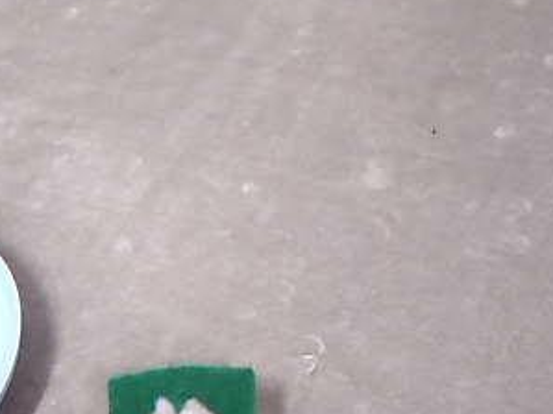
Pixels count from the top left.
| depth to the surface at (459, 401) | 15.7 inches |
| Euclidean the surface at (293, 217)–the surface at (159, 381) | 6.2 inches |
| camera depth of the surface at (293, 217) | 19.2 inches |
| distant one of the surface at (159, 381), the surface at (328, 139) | the surface at (328, 139) |
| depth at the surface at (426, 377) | 16.1 inches |
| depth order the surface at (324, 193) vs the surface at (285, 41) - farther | the surface at (285, 41) |
